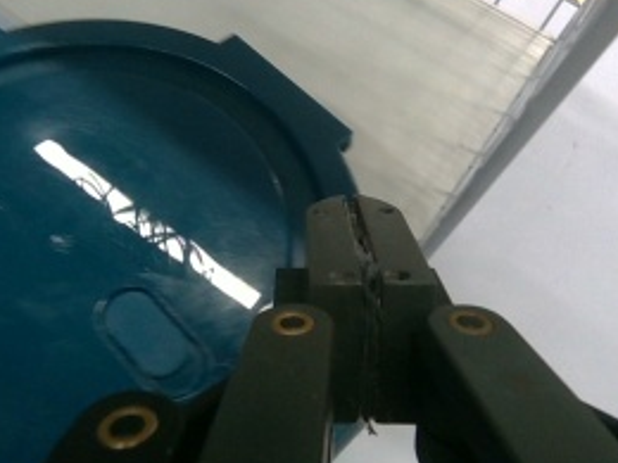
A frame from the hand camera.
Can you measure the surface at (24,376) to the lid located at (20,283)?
0.018 m
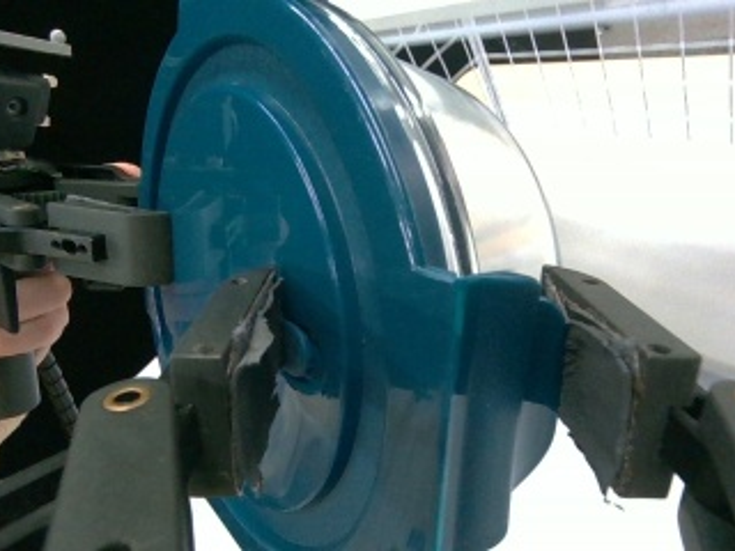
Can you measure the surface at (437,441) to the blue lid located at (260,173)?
0.065 m
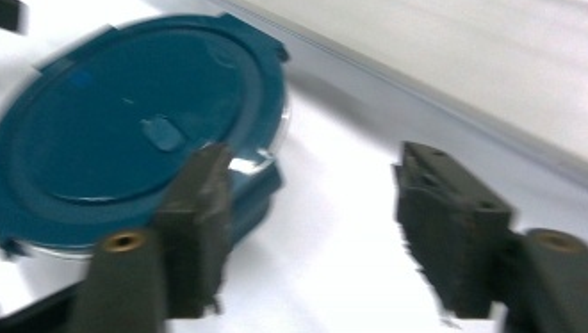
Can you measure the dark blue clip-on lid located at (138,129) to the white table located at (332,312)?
0.124 m
